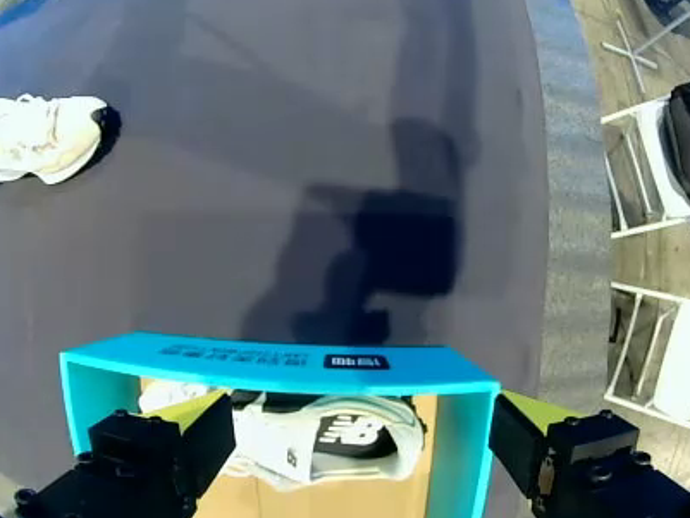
Range to the point at (x=336, y=425)?
Options: 33.2 cm | 19.4 cm
=> 33.2 cm
Taking depth into account, what's the distance between the point at (x=92, y=145) and the point at (x=221, y=129)?
Options: 25.5 cm | 17.4 cm
=> 17.4 cm
distance the point at (x=530, y=376) and the point at (x=212, y=217)
Options: 80.6 cm | 21.8 cm | 41.9 cm
=> 41.9 cm
What distance is the point at (x=221, y=129) from the camera at?
Options: 39.3 cm | 64.3 cm | 105.4 cm | 24.0 cm
=> 39.3 cm
Tell me how far into the scene the point at (x=212, y=217) sits, measured from the camera.
Options: 18.6 cm | 168.7 cm | 80.9 cm | 38.8 cm
=> 38.8 cm
Tell me how far into the scene the point at (x=92, y=145) sits, measured from the camera.
Options: 21.1 cm | 35.8 cm
=> 35.8 cm
distance camera the point at (x=530, y=376)
Options: 38.6 cm | 8.7 cm | 18.3 cm | 4.1 cm
=> 38.6 cm
Judging from the image, how far is the point at (x=336, y=425) from the point at (x=276, y=198)?
Options: 53.3 cm | 24.6 cm
=> 24.6 cm
